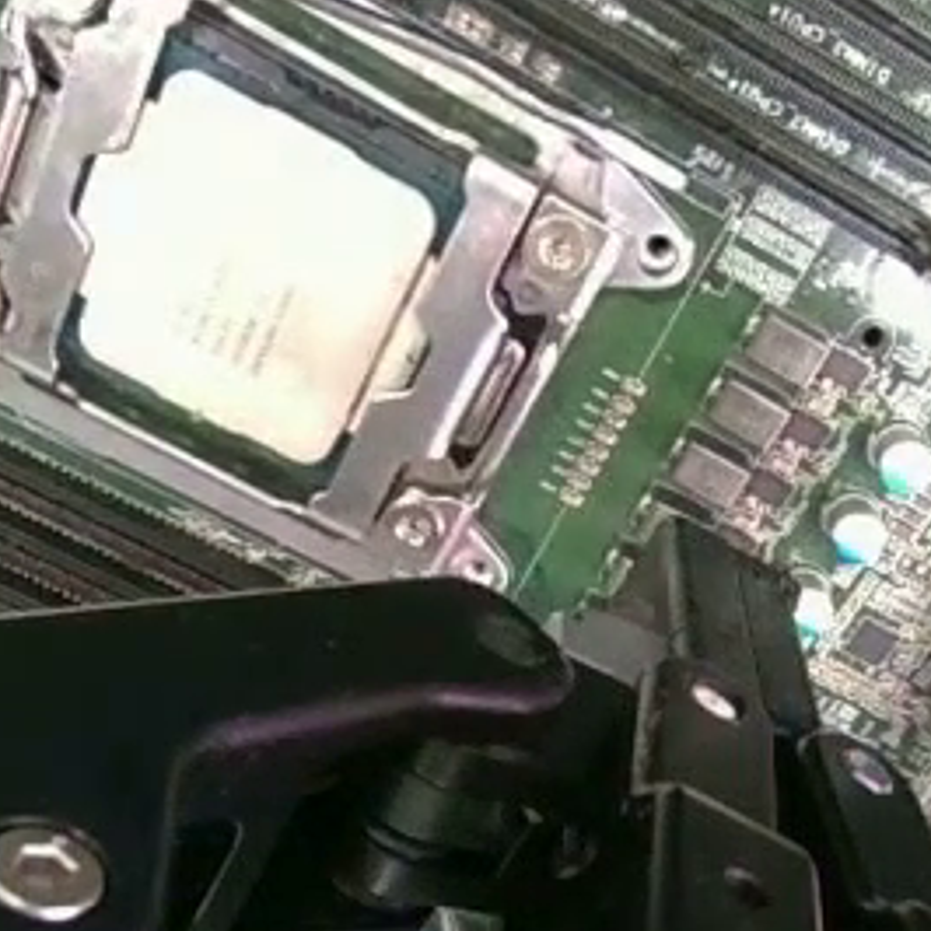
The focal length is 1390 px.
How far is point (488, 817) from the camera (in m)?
0.11
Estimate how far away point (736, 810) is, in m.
0.11
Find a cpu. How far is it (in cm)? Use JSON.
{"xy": [250, 264], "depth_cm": 18.9}
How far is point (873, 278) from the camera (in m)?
0.19
